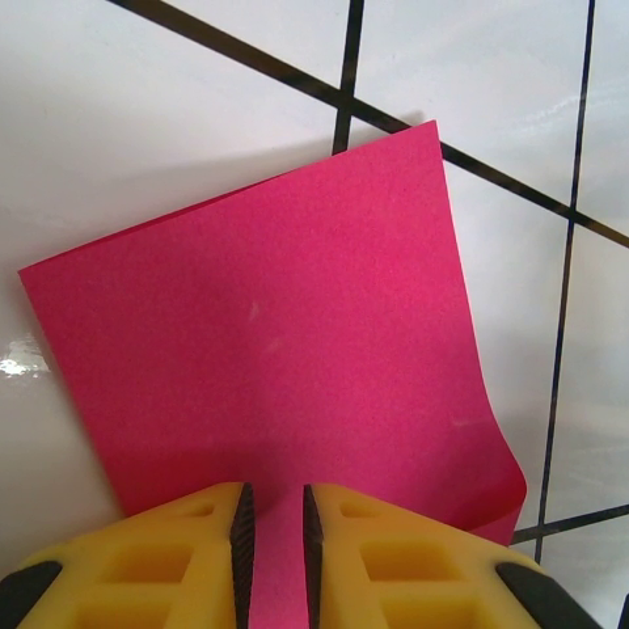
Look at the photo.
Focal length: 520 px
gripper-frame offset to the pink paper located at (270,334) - Left 0.1 inches, then up 1.1 inches, then forward 0.6 inches.
